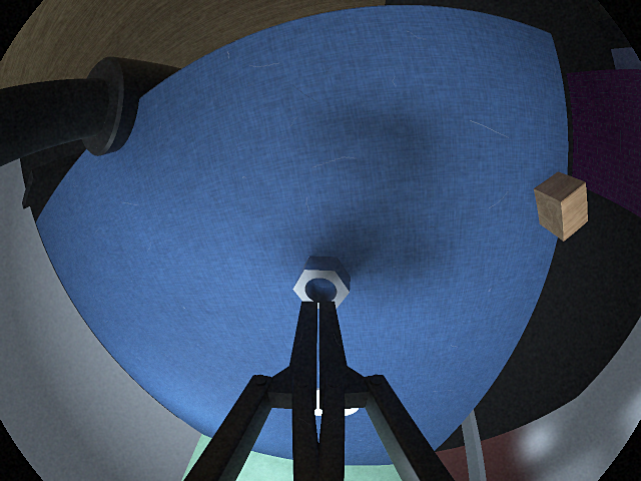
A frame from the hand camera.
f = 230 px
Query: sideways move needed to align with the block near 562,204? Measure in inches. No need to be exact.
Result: 6 in right
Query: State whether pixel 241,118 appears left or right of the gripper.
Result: Left
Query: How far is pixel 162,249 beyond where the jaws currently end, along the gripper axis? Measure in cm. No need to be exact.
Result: Approx. 6 cm
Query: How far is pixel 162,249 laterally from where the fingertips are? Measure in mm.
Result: 143 mm left
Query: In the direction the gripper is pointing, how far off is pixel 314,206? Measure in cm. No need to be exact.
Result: Approx. 3 cm
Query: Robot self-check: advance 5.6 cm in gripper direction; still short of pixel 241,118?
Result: No
